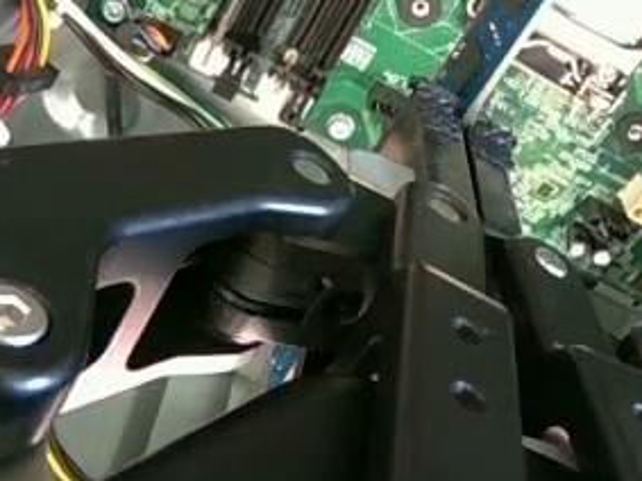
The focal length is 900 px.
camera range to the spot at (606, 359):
100 millimeters
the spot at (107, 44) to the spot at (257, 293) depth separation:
138 millimeters
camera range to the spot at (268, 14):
245 millimeters
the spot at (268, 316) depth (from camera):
112 millimeters
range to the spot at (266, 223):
107 millimeters
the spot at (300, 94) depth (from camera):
256 millimeters
